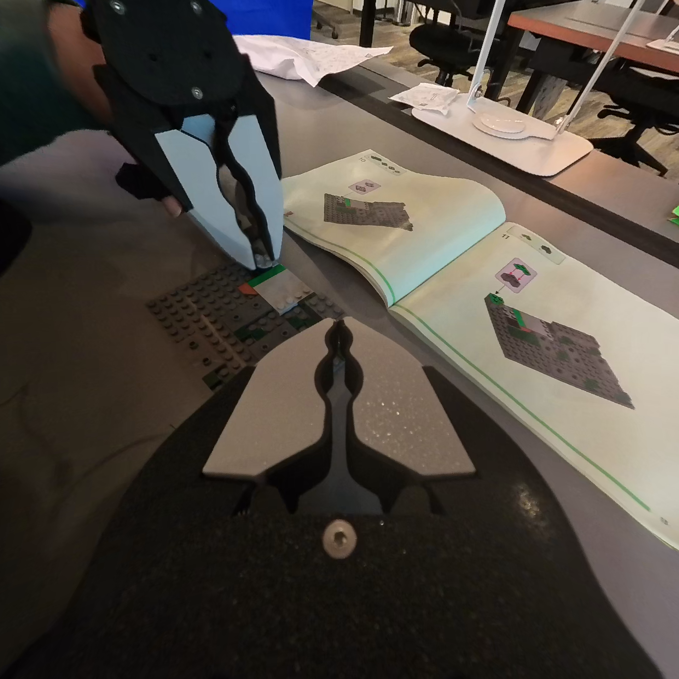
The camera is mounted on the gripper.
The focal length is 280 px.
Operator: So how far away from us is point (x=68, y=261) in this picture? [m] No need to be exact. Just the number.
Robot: 0.22
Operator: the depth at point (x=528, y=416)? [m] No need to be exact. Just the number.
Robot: 0.17
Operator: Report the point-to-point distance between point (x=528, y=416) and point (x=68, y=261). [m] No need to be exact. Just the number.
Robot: 0.35
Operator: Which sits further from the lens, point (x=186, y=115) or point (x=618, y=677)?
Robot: point (x=186, y=115)
